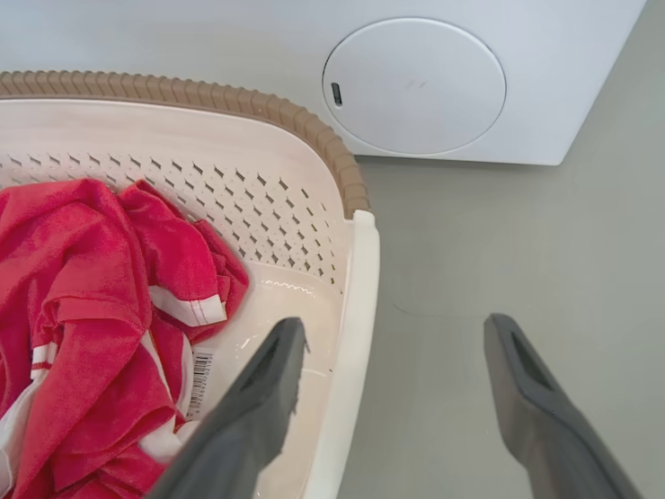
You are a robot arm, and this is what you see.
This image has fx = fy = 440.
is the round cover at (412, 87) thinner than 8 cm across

No

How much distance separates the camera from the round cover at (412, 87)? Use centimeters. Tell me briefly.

The round cover at (412, 87) has a depth from the camera of 28.4 cm.

